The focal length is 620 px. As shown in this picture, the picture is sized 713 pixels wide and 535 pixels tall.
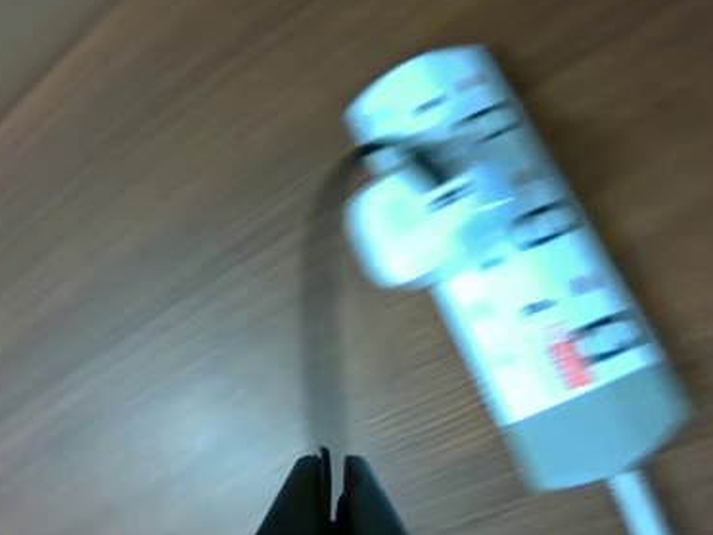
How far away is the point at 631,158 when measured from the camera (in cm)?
27.7

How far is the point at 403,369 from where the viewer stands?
316 millimetres

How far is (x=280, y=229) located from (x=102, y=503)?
0.719 feet

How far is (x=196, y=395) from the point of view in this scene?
375 mm

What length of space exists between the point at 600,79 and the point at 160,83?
0.921ft

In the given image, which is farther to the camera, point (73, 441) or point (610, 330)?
point (73, 441)

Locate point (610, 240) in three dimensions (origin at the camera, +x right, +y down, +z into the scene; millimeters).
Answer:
(112, -12, 277)

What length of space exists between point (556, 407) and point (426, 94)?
5.99 inches

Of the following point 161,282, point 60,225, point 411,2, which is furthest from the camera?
point 60,225

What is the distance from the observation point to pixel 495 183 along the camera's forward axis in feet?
0.82

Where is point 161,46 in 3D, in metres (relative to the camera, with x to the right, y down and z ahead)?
(-0.134, -0.152, 0.420)

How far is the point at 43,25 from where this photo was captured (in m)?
0.45

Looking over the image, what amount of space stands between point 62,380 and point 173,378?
10.6 cm

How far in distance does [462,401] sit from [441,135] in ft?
0.41

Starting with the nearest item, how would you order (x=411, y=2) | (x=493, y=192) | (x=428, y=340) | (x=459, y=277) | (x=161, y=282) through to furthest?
(x=493, y=192), (x=459, y=277), (x=428, y=340), (x=411, y=2), (x=161, y=282)

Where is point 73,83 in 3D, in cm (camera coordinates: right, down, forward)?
(-21.4, -13.9, 45.8)

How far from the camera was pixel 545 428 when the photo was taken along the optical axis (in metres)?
0.26

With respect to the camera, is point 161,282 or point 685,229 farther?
point 161,282

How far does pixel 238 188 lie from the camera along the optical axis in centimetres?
37.6

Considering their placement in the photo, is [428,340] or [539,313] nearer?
[539,313]

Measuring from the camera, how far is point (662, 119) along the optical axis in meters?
0.27

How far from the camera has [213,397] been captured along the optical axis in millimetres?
368

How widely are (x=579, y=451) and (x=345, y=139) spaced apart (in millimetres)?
196
